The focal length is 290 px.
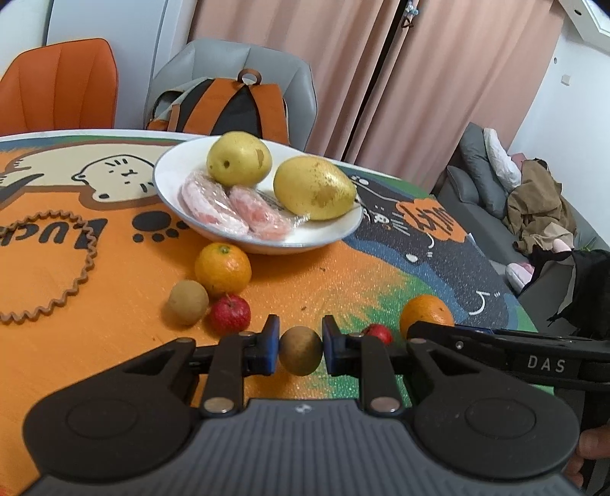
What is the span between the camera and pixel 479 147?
173.1cm

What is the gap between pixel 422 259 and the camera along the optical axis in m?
0.32

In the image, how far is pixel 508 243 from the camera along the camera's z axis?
144.1 centimetres

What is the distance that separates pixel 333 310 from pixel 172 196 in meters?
0.16

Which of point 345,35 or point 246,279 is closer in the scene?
point 246,279

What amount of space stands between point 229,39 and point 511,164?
1993 mm

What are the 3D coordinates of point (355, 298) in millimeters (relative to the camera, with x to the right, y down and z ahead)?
(45, 38, 239)

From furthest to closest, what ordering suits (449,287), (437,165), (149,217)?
1. (437,165)
2. (449,287)
3. (149,217)

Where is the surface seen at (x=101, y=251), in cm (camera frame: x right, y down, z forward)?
(-16.3, -0.2, 18.8)

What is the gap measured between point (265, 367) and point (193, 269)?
0.14m

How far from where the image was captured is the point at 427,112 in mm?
1508

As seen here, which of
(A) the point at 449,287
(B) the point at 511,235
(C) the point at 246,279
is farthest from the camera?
(B) the point at 511,235

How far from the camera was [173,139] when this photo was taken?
1.229ft

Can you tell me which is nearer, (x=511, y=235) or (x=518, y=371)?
(x=518, y=371)

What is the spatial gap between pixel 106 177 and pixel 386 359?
0.33 m

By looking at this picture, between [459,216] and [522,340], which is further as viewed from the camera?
[459,216]

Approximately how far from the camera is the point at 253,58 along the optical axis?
2.241 ft

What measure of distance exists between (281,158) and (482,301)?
31.0 centimetres

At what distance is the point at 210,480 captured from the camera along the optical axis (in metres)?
0.04

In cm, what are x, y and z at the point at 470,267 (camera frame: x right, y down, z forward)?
(23.8, 1.9, 35.2)

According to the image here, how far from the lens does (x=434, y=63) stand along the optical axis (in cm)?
126.5

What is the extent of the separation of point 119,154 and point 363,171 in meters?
0.40

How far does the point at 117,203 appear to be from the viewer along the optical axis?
9.25 inches
